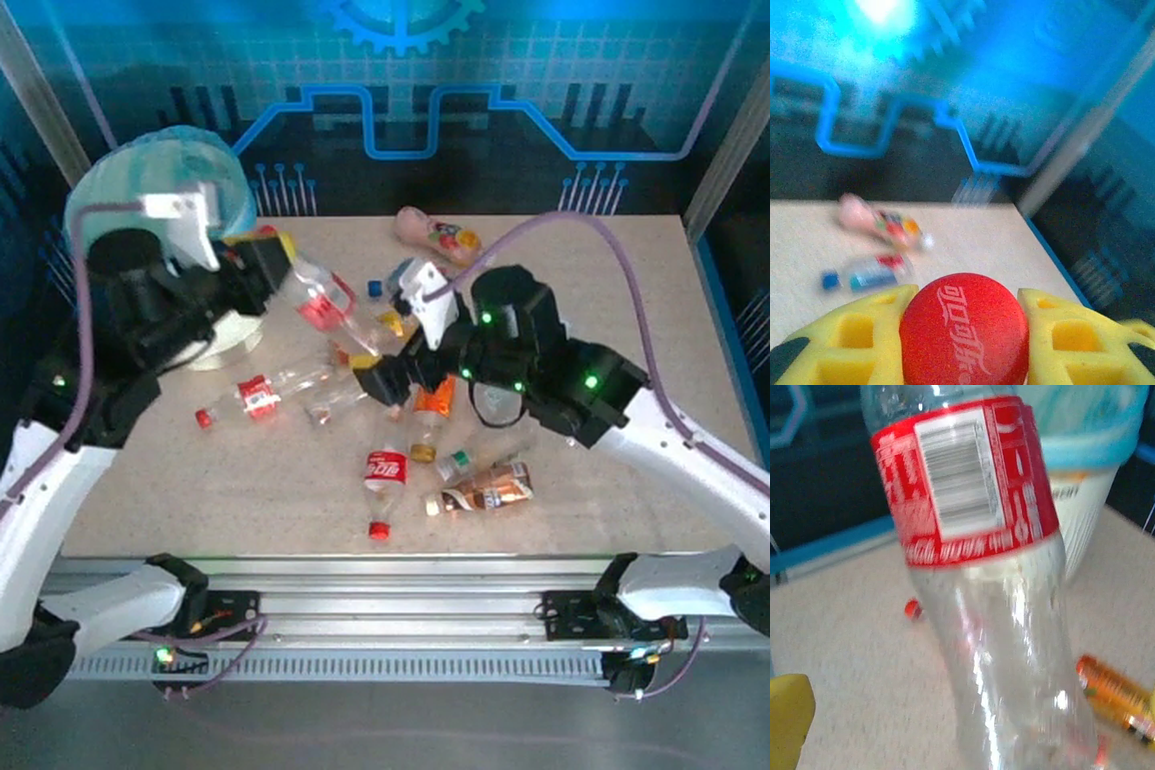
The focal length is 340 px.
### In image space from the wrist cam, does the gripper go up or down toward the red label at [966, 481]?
up

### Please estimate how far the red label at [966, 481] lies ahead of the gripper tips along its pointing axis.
roughly 1.4 inches

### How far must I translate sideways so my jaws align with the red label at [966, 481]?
0.2 inches to the left

